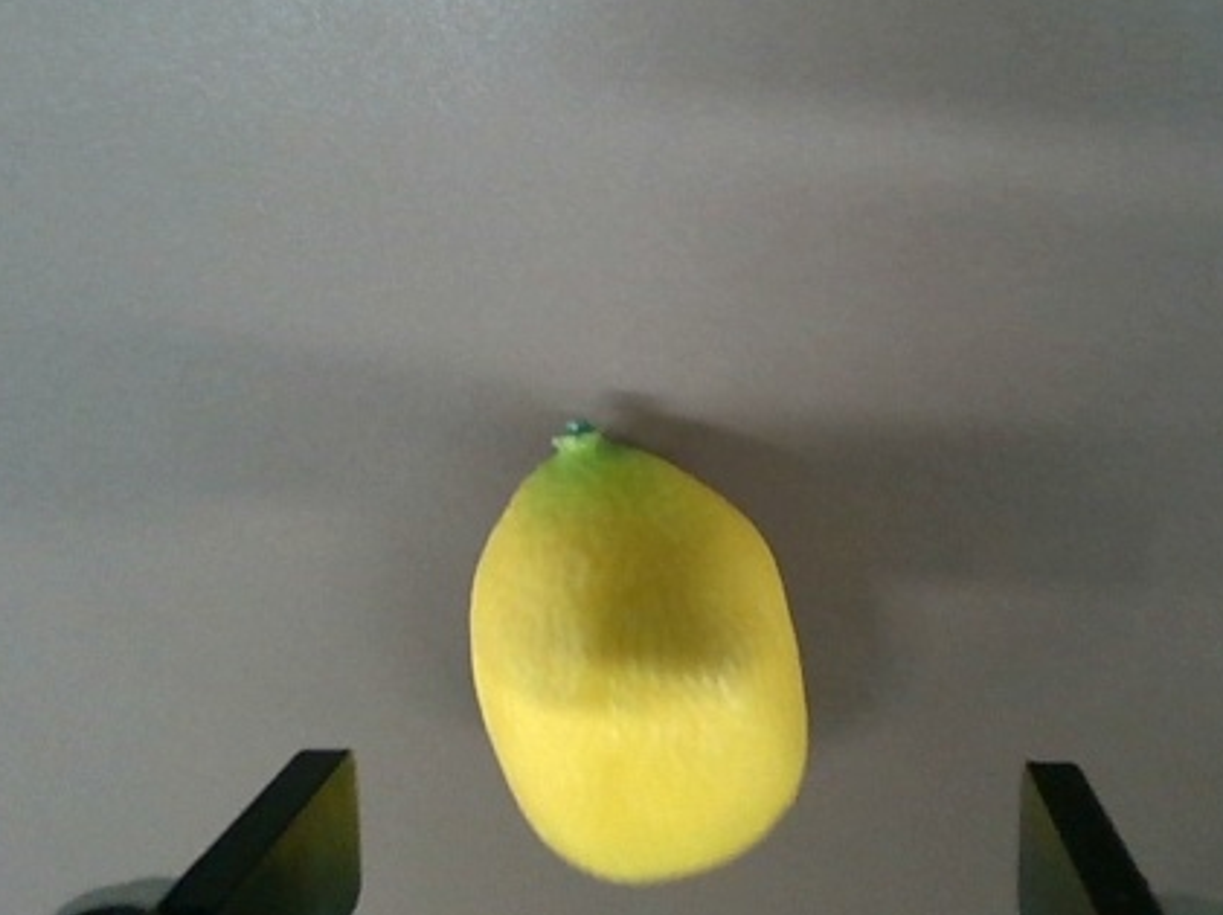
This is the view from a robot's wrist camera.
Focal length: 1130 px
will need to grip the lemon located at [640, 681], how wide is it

about 5.9 cm

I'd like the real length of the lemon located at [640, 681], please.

about 8.8 cm

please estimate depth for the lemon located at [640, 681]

about 19.5 cm

